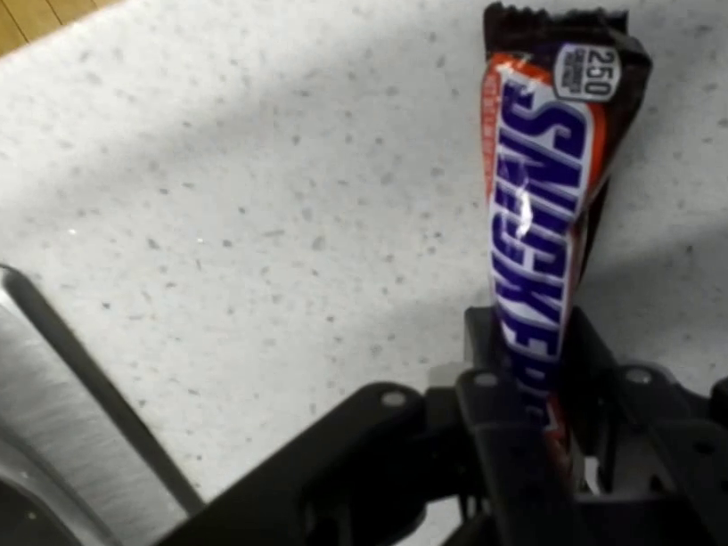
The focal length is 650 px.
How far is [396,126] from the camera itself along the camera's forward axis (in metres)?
0.166

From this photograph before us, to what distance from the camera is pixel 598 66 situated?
0.386 ft

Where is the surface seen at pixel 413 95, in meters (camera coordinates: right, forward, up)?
(0.013, 0.162, 0.044)

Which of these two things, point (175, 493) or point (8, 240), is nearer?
point (8, 240)

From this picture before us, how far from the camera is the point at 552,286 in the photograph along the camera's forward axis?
0.439 ft

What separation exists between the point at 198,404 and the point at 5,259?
0.066 metres

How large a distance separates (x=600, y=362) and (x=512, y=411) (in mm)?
34

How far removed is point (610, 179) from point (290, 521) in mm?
123

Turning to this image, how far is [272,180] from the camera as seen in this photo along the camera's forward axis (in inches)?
6.78

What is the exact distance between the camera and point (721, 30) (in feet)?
0.503

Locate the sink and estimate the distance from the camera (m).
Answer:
(68, 395), 0.197 m

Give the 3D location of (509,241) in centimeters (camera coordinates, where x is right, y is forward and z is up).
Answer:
(3.0, 13.2, 0.6)

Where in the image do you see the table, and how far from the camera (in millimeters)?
(295, 191), 173 millimeters

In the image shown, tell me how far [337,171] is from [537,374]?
0.239 feet

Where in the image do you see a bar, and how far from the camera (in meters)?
(535, 200), 0.128 meters

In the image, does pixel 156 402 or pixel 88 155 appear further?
pixel 156 402

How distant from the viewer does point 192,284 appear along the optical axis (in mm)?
185

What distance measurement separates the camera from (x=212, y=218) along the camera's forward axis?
0.177 metres

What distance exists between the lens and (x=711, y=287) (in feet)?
0.588

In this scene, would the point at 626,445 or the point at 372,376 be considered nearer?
the point at 626,445
